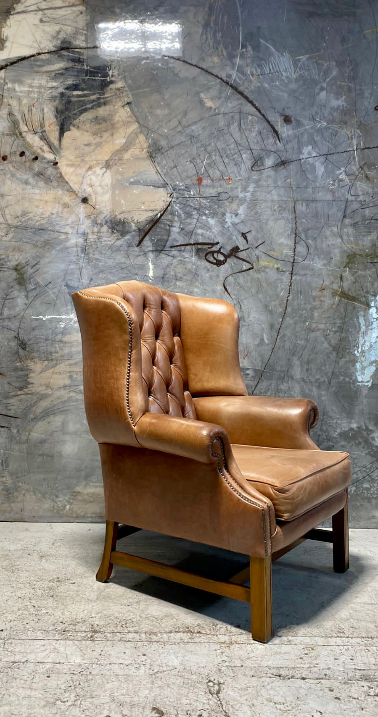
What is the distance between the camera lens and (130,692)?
156 centimetres

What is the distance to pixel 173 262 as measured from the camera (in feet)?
10.0

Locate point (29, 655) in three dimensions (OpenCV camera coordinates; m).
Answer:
(-0.47, 0.87, 1.75)

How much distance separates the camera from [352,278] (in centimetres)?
299

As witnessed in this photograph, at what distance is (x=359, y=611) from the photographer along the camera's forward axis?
204 cm

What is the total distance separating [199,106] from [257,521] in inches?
85.5

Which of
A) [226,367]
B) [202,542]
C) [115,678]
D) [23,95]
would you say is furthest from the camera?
[23,95]

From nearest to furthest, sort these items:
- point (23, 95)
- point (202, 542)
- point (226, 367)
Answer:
point (202, 542), point (226, 367), point (23, 95)

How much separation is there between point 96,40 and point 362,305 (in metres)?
1.94

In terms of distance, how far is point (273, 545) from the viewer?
72.6 inches

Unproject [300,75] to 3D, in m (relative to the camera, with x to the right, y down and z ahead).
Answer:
(0.57, -1.44, 3.00)

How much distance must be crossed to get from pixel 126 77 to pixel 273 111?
2.55 feet

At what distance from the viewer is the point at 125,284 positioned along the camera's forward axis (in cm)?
235

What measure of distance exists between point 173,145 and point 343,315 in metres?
1.23

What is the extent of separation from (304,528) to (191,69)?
233cm

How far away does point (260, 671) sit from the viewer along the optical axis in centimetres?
167

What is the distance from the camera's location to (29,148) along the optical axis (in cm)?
307

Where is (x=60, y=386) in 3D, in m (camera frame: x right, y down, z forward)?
(-0.66, 0.15, 3.08)

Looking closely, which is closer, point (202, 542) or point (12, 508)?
point (202, 542)

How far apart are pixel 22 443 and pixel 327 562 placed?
1.61m

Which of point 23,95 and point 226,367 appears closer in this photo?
point 226,367

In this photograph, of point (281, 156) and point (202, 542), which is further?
point (281, 156)

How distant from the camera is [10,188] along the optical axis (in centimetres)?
308
